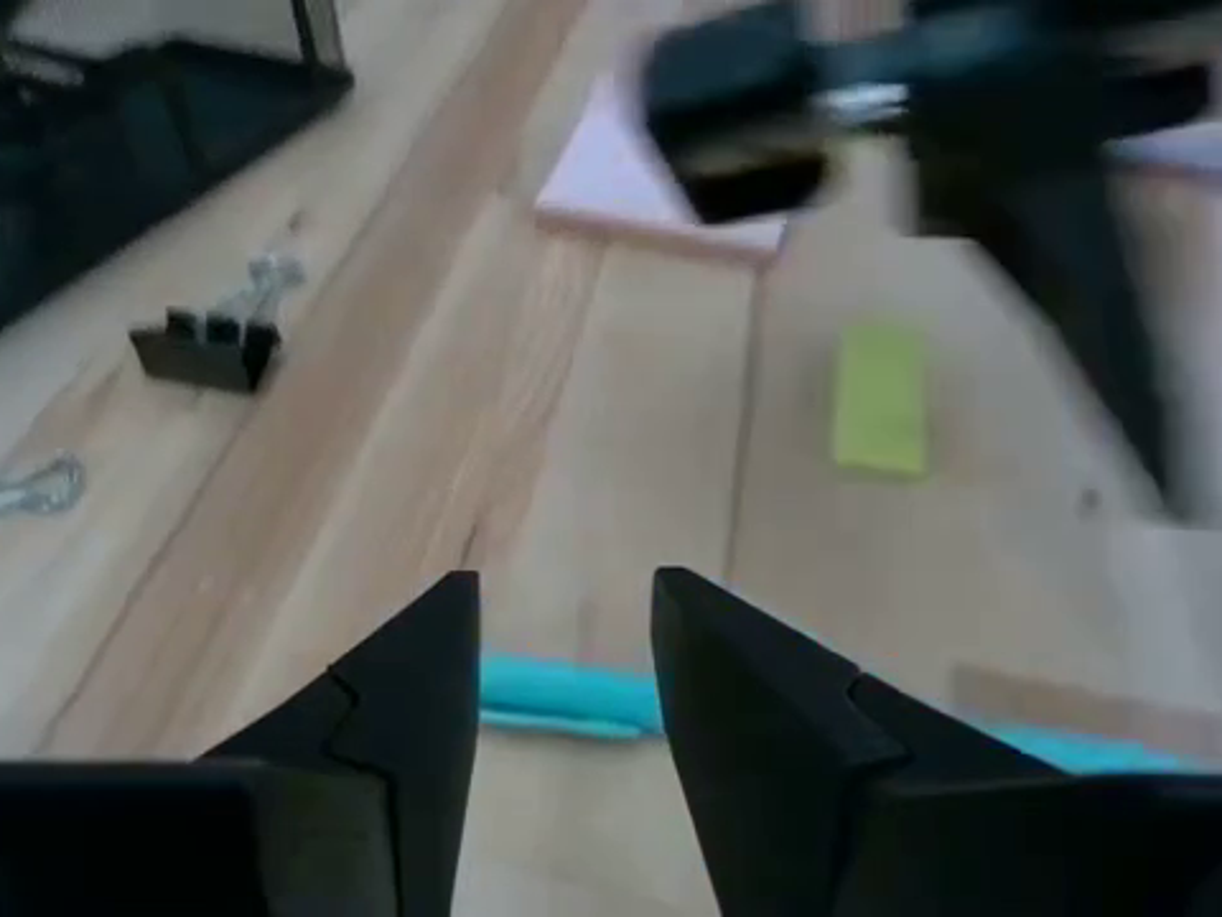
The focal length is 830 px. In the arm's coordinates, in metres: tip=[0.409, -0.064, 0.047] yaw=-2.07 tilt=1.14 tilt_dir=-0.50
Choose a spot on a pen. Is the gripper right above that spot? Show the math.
Pen: pixel (566, 694)
Going straight down, the gripper lands at: (557, 780)
Gap right in the image ≈ 0.001 m
Gap up in the image ≈ 0.012 m
Image right, in the arm's axes = (cos(yaw), sin(yaw)) = (cos(-2.07), sin(-2.07)) = (-0.479, -0.878)
Image up, in the arm's axes = (-sin(yaw), cos(yaw)) = (0.878, -0.479)
Move = gap right * image right + gap up * image up = 0.001 * (-0.479, -0.878) + 0.012 * (0.878, -0.479) = (0.010, -0.007) m
New position = tip + move = (0.409, -0.064) + (0.010, -0.007) = (0.419, -0.071) m
Length of the move = sqrt(0.010^2 + (-0.007)^2) = 0.012 m
Lined up (within 0.02 m)? 0.012 < 0.02, so yes
